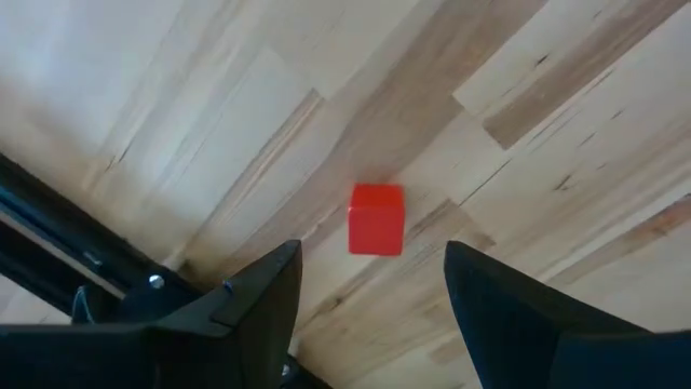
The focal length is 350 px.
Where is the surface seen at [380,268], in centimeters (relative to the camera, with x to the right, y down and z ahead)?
(2.1, 4.5, 22.4)

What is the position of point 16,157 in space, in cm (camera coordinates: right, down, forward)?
(-21.0, -2.6, 22.0)

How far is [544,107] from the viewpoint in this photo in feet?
0.553

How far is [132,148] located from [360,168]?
0.137m

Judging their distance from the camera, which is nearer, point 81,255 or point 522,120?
point 522,120

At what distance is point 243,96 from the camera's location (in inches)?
7.29

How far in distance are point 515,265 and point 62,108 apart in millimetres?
283

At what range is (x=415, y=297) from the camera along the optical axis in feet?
0.757

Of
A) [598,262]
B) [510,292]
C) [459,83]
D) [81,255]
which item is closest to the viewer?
[510,292]

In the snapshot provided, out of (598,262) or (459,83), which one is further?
(598,262)

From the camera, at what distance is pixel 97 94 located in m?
0.194

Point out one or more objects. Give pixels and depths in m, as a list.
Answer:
- red block [377, 219]: 0.180 m

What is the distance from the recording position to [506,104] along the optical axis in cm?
17.0

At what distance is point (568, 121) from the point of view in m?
0.170

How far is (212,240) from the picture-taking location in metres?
0.230

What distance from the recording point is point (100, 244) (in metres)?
0.230

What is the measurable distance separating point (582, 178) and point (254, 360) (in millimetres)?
186

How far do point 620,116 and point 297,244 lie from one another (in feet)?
0.548
